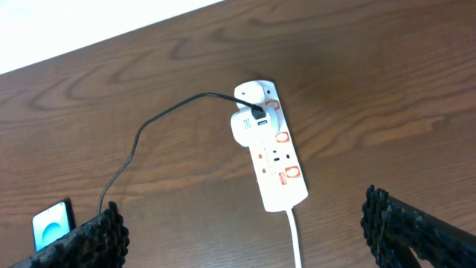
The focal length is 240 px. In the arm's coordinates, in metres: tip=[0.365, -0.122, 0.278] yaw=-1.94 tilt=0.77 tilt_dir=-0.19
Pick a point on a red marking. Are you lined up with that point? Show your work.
Red marking: at (281, 173)
Spot straight below the gripper: (269, 216)
Gap right in the picture ~ 0.020 m
Gap up in the picture ~ 0.058 m
Picture right, in the arm's axes = (cos(yaw), sin(yaw)) = (cos(-1.94), sin(-1.94)) = (-0.361, -0.933)
Picture up, in the arm's axes = (-sin(yaw), cos(yaw)) = (0.933, -0.361)
Move = gap right * picture right + gap up * picture up = 0.020 * (-0.361, -0.933) + 0.058 * (0.933, -0.361) = (0.047, -0.040) m
Goal = tip + move = (0.365, -0.122) + (0.047, -0.040) = (0.412, -0.162) m
Distance to move = sqrt(0.047**2 + (-0.040)**2) = 0.062 m
Lined up (within 0.02 m)? 0.062 >= 0.02, so no
